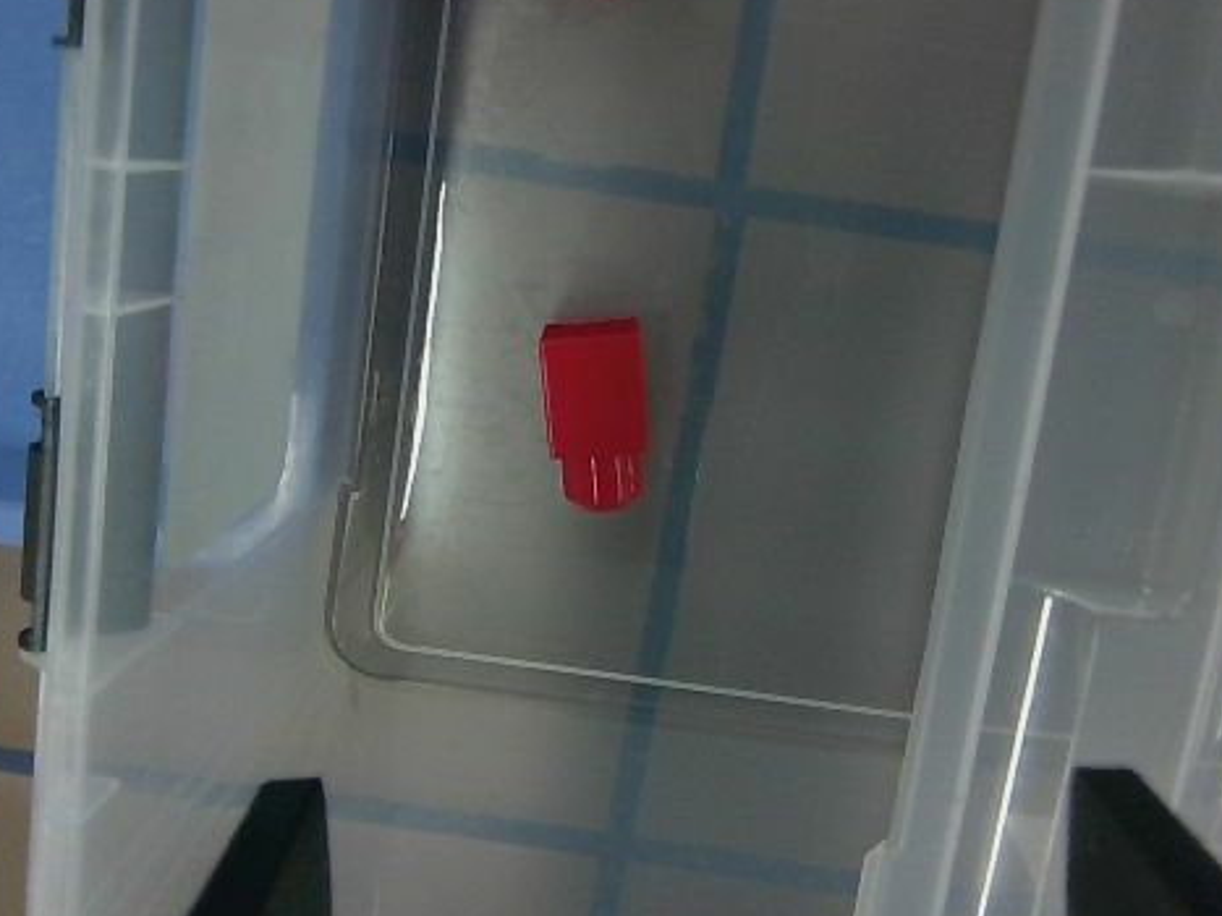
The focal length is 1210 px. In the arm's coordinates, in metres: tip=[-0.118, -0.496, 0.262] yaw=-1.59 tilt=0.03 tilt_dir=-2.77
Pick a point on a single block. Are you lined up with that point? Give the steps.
Single block: pixel (595, 412)
Where the gripper would land: (632, 450)
Offset right in the image ~ -0.011 m
Offset up in the image ~ 0.013 m
Image right, in the arm's axes = (cos(yaw), sin(yaw)) = (cos(-1.59), sin(-1.59)) = (-0.019, -1.000)
Image up, in the arm's axes = (-sin(yaw), cos(yaw)) = (1.000, -0.019)
Move = offset right * image right + offset up * image up = -0.011 * (-0.019, -1.000) + 0.013 * (1.000, -0.019) = (0.013, 0.011) m
Goal = tip + move = (-0.118, -0.496) + (0.013, 0.011) = (-0.105, -0.485) m
Distance to move = sqrt(0.013**2 + 0.011**2) = 0.017 m
Lined up (within 0.02 m)? 0.017 < 0.02, so yes
